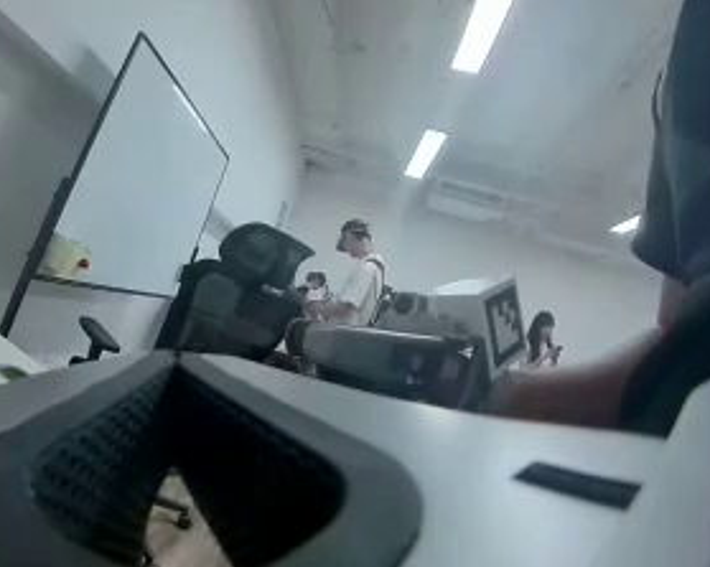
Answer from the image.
depth of pixel <237, 209> (meters)	3.38
pixel <263, 336> z-depth (meters)	1.31
estimated 3D distance, pixel <263, 336> to pixel <311, 408> (meters)	1.27
Euclidean pixel <230, 113>–pixel <281, 92> (meters)	1.40
3D dist pixel <271, 146> to pixel <237, 209> (meters)	0.85
pixel <271, 146> camera depth (meters)	3.74
which nearer pixel <311, 408> or pixel <230, 113>	pixel <311, 408>
